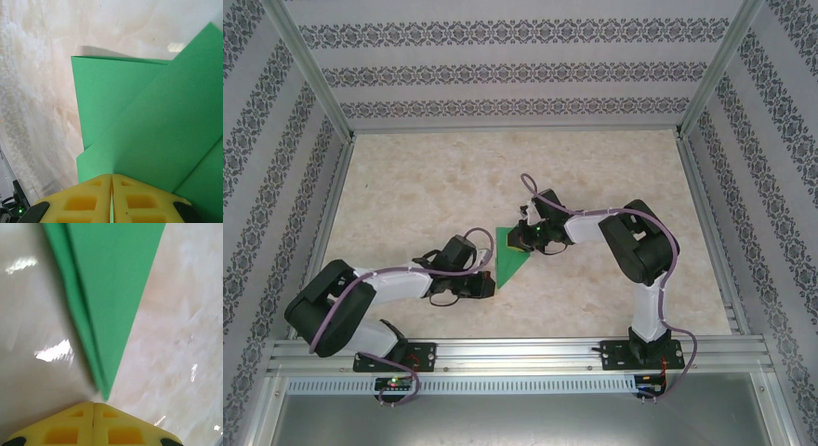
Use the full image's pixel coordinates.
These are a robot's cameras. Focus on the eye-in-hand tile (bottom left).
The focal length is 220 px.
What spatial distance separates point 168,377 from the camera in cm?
13.4

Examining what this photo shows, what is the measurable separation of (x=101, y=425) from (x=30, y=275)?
0.178ft

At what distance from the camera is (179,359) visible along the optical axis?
0.453 feet

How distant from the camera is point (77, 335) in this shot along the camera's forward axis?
0.09m

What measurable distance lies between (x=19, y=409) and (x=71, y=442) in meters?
0.02

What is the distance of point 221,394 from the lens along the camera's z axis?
0.640 feet

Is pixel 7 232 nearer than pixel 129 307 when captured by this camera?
Yes

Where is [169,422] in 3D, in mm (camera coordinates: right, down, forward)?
(38, 57, 145)

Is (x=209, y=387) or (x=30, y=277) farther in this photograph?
(x=209, y=387)

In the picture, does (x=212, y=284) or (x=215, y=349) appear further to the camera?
(x=215, y=349)

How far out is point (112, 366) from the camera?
94mm

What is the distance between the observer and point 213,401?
7.39 inches

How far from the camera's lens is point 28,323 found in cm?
7.0

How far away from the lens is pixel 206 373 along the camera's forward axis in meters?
0.17

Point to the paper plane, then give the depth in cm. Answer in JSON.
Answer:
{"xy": [112, 284], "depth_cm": 8.6}

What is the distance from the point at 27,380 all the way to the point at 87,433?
1.08 inches

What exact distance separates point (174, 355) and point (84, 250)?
0.09 m

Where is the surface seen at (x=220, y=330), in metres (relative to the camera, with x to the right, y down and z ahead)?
(0.081, -0.003, 0.170)
